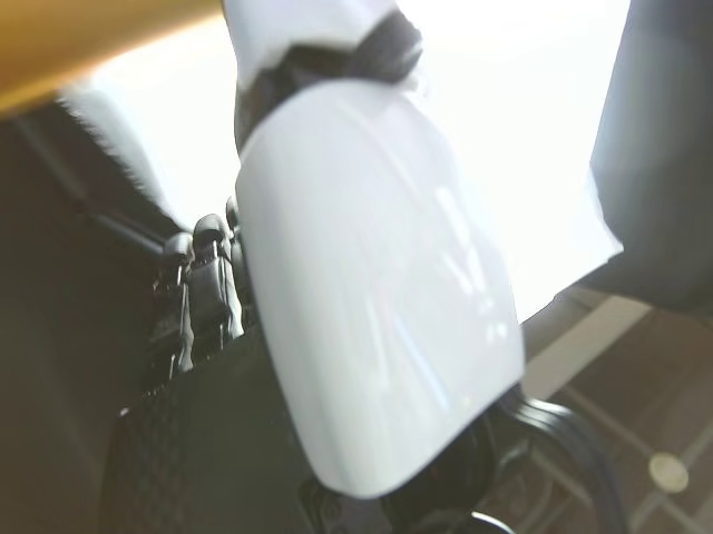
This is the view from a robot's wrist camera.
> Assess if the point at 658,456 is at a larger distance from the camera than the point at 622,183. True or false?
True.
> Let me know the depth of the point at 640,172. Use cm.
Around 60.1 centimetres.
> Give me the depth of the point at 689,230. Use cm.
Around 68.5 centimetres.
